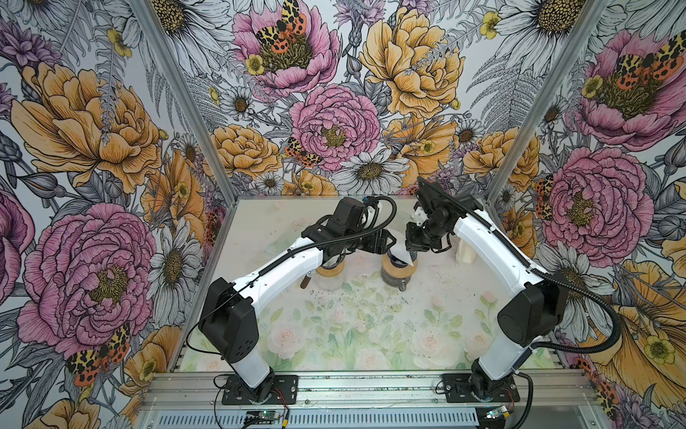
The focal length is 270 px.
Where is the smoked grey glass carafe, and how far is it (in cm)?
(392, 281), 94.0 cm
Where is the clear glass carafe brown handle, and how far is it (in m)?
(328, 283), 0.960 m
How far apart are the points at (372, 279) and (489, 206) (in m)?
0.692
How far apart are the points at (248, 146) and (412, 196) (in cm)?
75.5
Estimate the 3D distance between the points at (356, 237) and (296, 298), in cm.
49.5
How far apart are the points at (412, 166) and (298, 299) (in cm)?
70.5
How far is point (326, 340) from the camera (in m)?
0.843
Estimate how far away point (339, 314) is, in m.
0.895
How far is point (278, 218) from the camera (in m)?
1.166
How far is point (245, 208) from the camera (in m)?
1.211
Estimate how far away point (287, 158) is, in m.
1.121
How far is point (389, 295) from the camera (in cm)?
93.8
